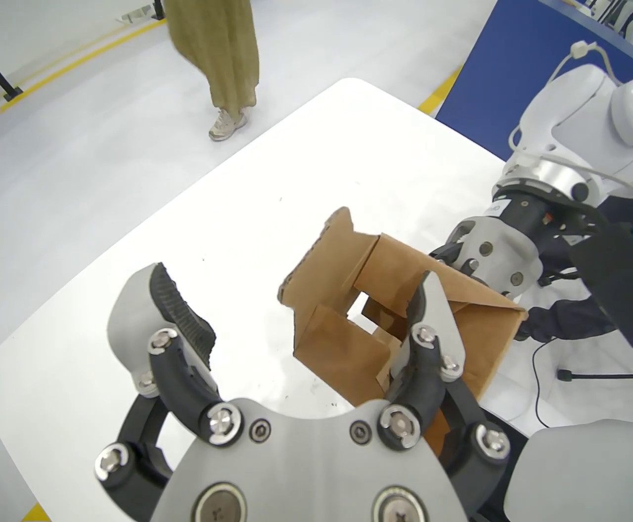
depth reading for the spot at pixel (85, 308) - 1.1 ft.
the spot at pixel (109, 296) vs the blue panel located at (519, 65) nearer - The spot at pixel (109, 296).
depth at the spot at pixel (156, 147) - 4.5 ft.
the spot at pixel (96, 41) or the spot at pixel (503, 138) farther away - The spot at pixel (96, 41).
the spot at pixel (382, 89) range from camera - 5.6 ft.
